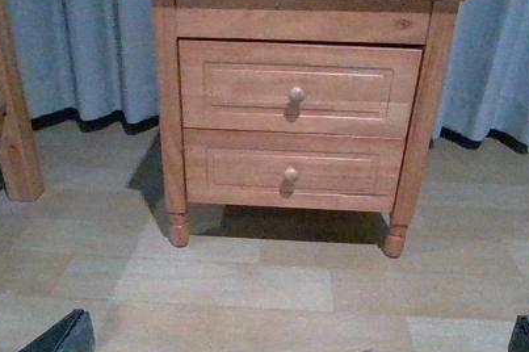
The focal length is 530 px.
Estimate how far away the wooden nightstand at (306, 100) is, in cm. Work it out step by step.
Actual size ≈ 42.2 cm
Edges: (161, 93), (435, 108)
Apparent size = √((435 - 161)² + (108 - 93)²) = 274 px
Depth = focal length · actual size / apparent size = 530 · 42.2 / 274 = 81.6 cm
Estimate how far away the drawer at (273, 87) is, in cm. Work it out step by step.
Actual size ≈ 36.0 cm
Edges: (181, 83), (413, 93)
Apparent size = √((413 - 181)² + (93 - 83)²) = 232 px
Depth = focal length · actual size / apparent size = 530 · 36.0 / 232 = 82.2 cm
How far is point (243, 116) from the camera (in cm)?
83.7
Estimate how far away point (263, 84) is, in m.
0.81
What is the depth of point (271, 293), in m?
0.90
